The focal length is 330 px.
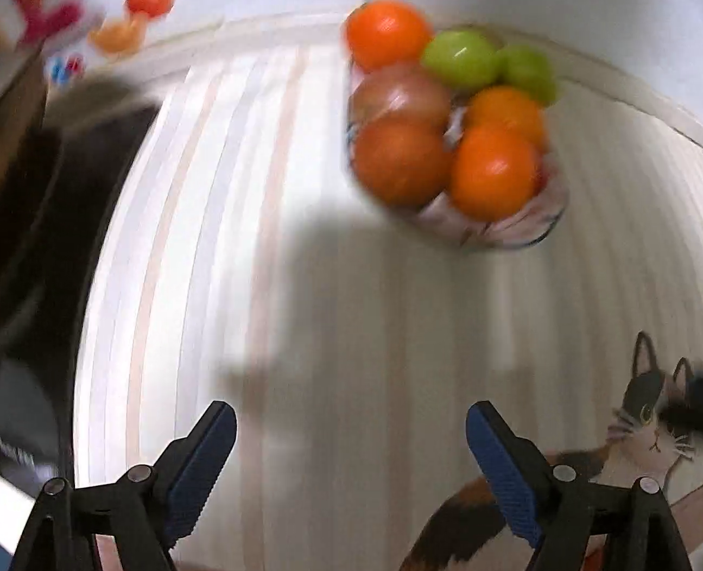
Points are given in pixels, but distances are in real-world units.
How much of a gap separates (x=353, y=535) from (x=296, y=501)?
0.122 feet

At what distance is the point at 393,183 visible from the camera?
6.13 inches

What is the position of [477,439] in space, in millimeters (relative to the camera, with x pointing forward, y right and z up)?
(94, 42, -49)

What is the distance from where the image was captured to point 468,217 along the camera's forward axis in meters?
0.179

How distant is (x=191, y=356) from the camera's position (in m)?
0.178

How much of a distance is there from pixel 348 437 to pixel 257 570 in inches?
3.98

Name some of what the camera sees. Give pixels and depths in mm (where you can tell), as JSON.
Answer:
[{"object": "cat-patterned mat", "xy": [640, 433]}, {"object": "bowl", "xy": [548, 216], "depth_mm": 183}, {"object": "red apple", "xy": [399, 96], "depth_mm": 173}]

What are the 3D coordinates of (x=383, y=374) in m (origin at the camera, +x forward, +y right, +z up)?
(0.174, 0.017, -0.048)

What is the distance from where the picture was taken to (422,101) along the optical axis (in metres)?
0.174

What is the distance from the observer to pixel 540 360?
0.175m

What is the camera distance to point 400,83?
173 millimetres

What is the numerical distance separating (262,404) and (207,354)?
0.149 ft

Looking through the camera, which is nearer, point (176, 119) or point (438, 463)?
point (438, 463)

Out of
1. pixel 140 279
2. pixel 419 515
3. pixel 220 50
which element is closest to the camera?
pixel 419 515

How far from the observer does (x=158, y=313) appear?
188 mm

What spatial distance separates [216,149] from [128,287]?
0.128 m

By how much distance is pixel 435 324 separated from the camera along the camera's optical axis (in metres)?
0.184
